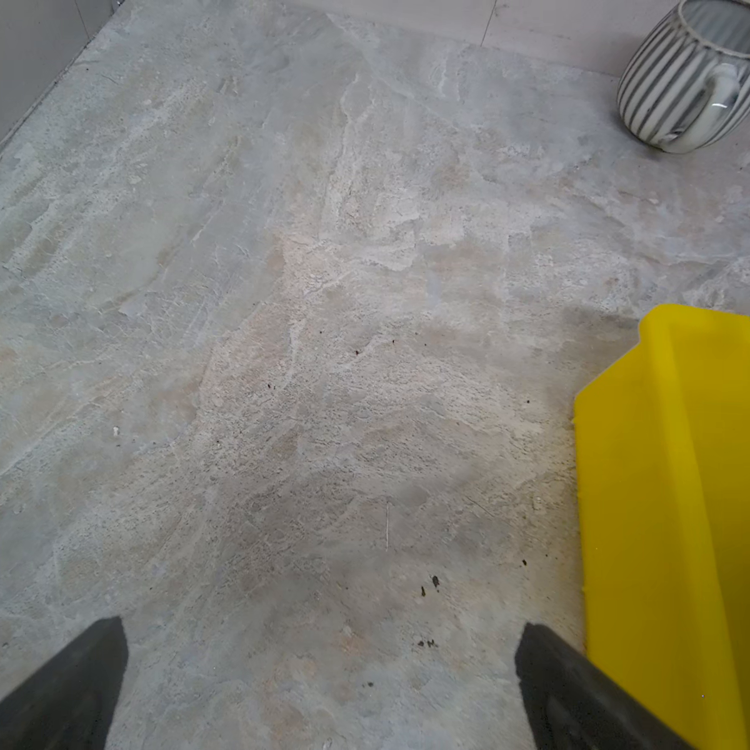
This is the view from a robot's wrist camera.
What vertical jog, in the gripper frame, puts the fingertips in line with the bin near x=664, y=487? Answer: 2.2 cm down
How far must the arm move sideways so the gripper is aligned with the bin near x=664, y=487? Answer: 13.1 cm right
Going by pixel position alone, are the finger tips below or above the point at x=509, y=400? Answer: below
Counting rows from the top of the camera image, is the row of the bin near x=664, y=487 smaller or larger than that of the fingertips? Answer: smaller
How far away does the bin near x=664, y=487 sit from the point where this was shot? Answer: 16.6 cm
